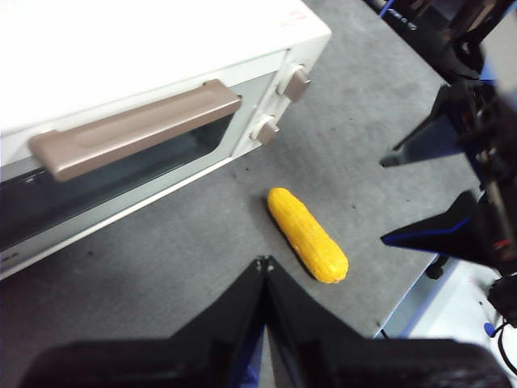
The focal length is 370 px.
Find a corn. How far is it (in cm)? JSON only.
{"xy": [307, 235], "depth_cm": 42.7}
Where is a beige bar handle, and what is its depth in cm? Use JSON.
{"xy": [136, 130], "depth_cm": 21.3}
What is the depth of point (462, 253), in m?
0.253
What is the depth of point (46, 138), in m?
0.192
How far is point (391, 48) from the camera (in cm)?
83.0
